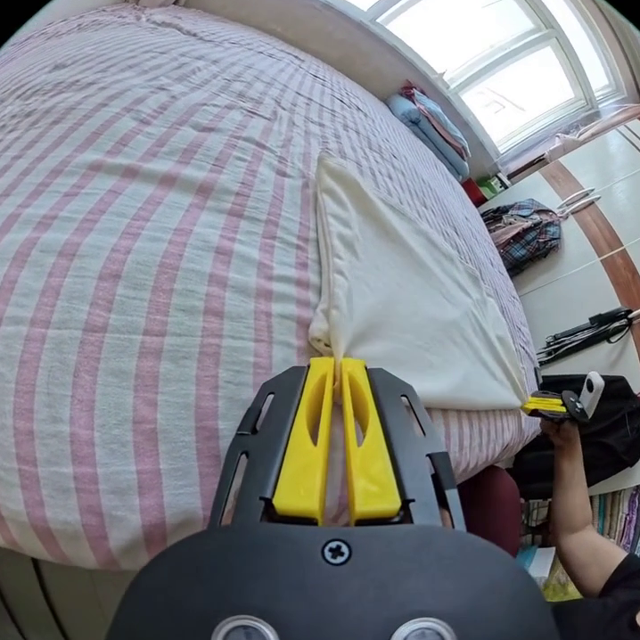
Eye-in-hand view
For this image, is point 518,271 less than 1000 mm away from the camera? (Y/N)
N
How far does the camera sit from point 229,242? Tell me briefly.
About 245 mm from the camera.
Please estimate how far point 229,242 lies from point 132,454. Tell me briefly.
Best guess: 208 mm.
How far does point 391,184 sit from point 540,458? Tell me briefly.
2030 mm
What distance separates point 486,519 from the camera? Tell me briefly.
Point 486,519 sits about 365 mm away.
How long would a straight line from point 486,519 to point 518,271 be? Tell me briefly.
Just about 2287 mm.
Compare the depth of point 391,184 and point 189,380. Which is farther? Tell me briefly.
Point 391,184 is further.
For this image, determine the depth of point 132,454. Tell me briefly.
The camera is 122 mm from point 132,454.
